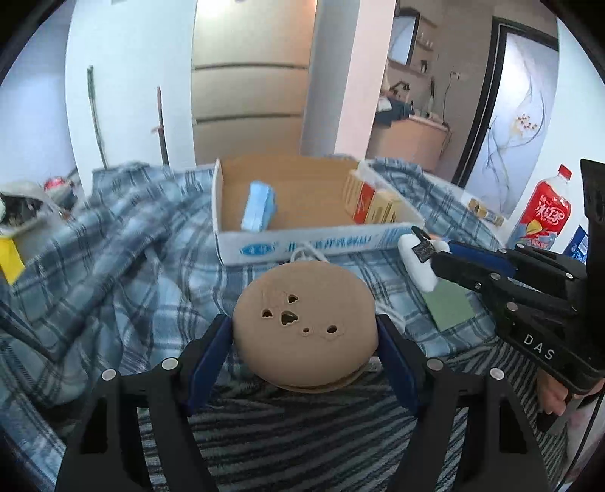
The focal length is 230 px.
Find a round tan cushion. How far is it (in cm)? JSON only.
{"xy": [304, 326], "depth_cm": 10.7}
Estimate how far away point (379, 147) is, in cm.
136.7
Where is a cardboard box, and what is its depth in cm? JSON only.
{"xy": [300, 238], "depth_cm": 21.6}
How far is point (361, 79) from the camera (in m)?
0.979
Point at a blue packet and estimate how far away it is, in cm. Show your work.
Pixel: (259, 206)
Endpoints: (255, 231), (265, 184)
Size in pixels = sqrt((265 - 255)^2 + (231 - 184)^2) = 48 px
True size: about 4.2 cm
Distance from the camera = focal length * true size / size in pixels = 230 * 4.2 / 48 = 20.1 cm
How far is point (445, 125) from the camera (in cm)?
141.1
